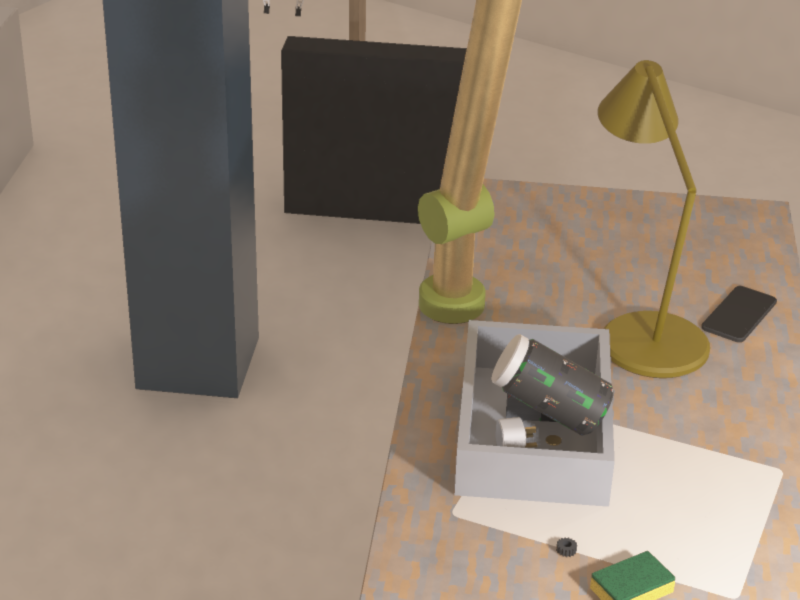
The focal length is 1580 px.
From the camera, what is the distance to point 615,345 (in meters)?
2.324

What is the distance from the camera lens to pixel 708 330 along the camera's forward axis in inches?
94.00

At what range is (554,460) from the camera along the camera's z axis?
201.3cm

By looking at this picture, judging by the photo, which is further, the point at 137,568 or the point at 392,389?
the point at 392,389

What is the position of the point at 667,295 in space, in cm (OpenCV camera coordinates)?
(38.3, -0.6, 226.8)

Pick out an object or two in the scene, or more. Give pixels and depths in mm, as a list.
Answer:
- phone (739, 314): 2419 mm
- gear (566, 547): 1962 mm

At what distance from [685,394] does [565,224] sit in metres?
0.493

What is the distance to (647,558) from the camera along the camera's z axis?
1928mm

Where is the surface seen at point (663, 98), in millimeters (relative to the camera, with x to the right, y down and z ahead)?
(373, -285, 2242)

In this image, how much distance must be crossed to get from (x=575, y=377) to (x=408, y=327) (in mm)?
1931

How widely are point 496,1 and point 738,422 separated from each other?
67.2 cm

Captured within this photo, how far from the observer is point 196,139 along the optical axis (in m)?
3.343

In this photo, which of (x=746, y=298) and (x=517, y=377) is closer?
(x=517, y=377)

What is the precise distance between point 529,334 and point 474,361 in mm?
116

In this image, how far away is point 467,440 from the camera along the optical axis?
80.09 inches

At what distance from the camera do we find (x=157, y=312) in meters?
3.597

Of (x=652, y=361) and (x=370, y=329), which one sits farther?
(x=370, y=329)

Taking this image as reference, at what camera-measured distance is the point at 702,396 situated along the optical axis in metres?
2.253
